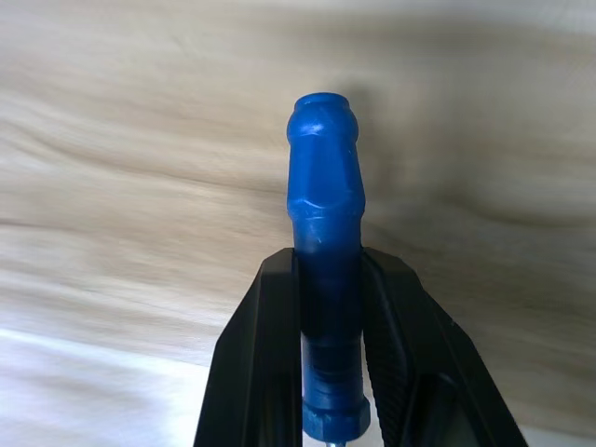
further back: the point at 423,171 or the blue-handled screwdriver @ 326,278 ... point at 423,171
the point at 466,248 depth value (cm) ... 12.4
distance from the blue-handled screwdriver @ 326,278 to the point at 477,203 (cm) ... 7.0
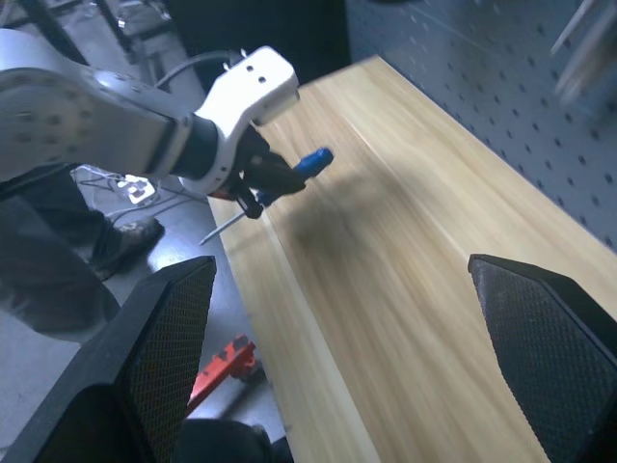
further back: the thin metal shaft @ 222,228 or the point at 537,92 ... thin metal shaft @ 222,228
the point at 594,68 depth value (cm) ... 22.0
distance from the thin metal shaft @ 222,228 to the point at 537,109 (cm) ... 31.6
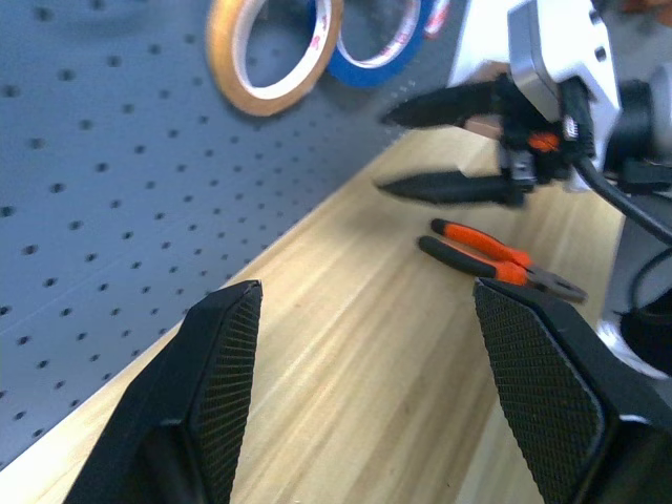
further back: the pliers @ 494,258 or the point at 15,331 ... pliers @ 494,258
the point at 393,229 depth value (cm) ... 41.2
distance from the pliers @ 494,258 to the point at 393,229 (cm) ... 9.9
